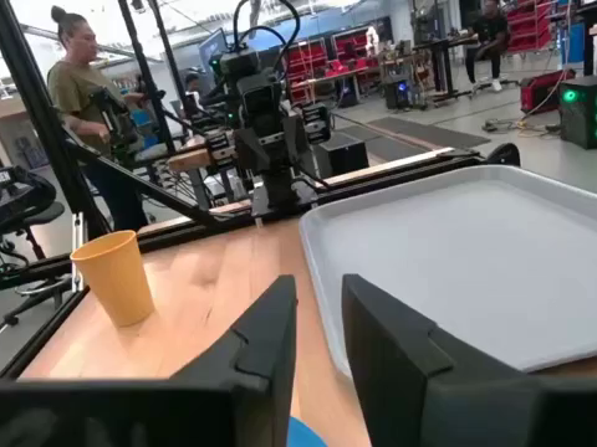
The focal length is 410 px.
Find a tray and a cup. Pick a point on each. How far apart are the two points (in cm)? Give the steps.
Tray: at (541, 267), depth ≈ 40.8 cm
Cup: at (107, 258), depth ≈ 47.5 cm
Difference across the image ≈ 47.0 cm
Depth difference = 47.5 - 40.8 = 6.7 cm
Distance = sqrt(difference across the image^2 + depth difference^2) = sqrt(47.0^2 + 6.7^2) = 47.5 cm
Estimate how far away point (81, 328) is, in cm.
53.2
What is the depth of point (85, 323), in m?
0.544
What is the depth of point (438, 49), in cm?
527.0
